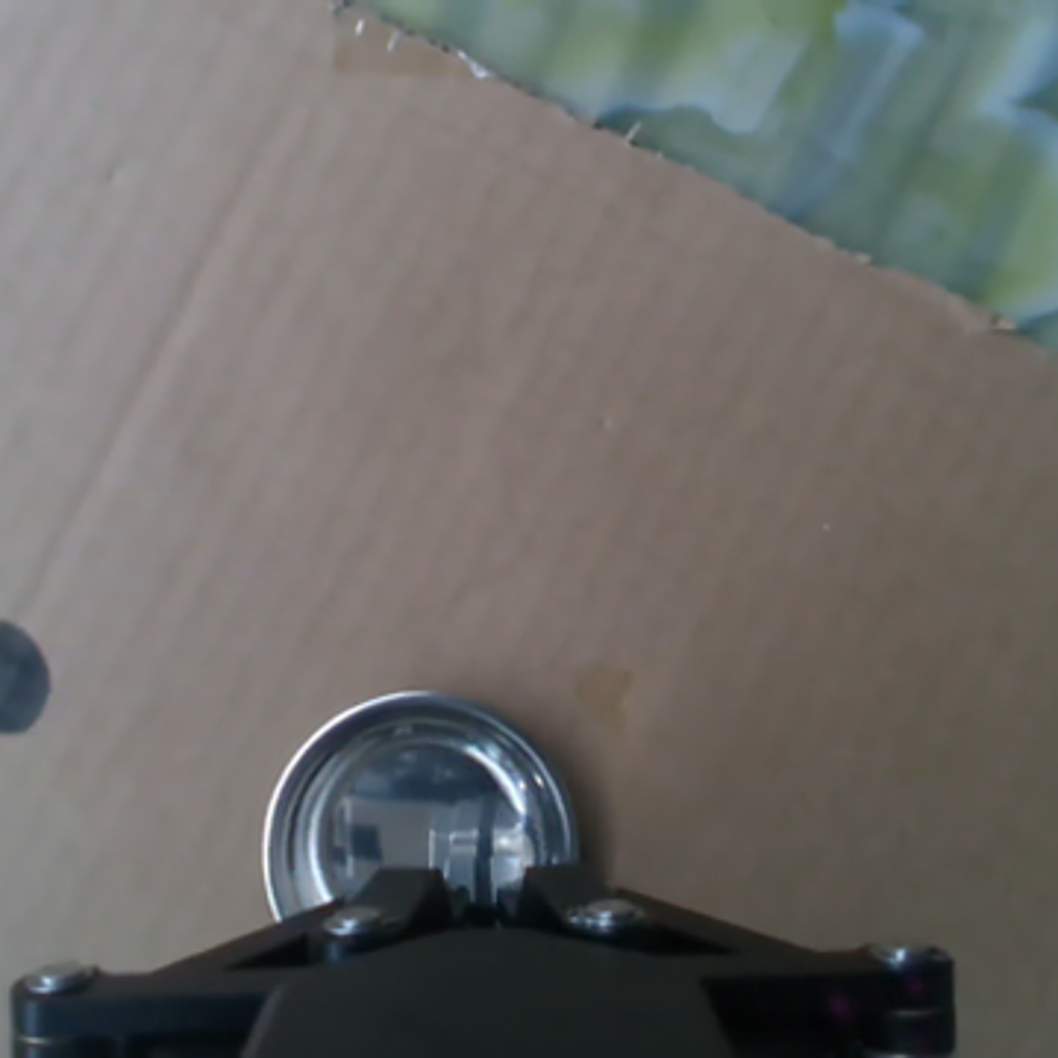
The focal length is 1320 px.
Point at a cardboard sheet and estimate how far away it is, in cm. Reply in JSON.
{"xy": [201, 362], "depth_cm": 27.0}
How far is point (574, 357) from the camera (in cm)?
27.1
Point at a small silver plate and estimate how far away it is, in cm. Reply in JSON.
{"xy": [418, 789], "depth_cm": 25.4}
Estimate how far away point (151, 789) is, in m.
0.268
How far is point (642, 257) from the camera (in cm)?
27.2
